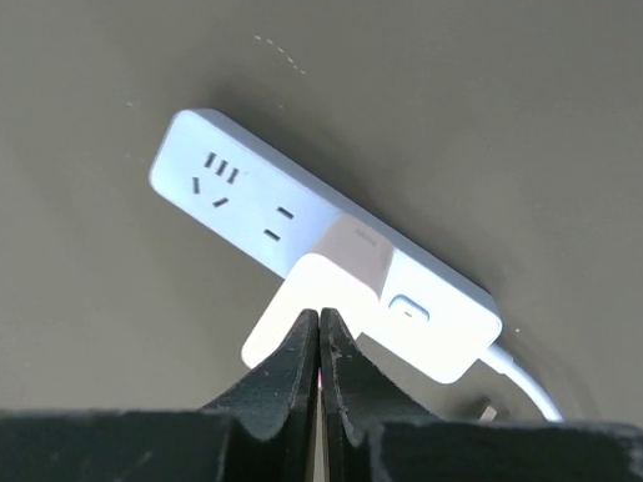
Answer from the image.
farther of the spot at <101, 116> and the spot at <235, 184>	the spot at <101, 116>
depth to the spot at <360, 76>	22.2 centimetres
d(the spot at <219, 190>, the spot at <391, 164>)	8.1 centimetres
farther object (the spot at <56, 81> | the spot at <256, 182>)	the spot at <56, 81>
depth reading for the spot at <391, 164>	23.0 centimetres
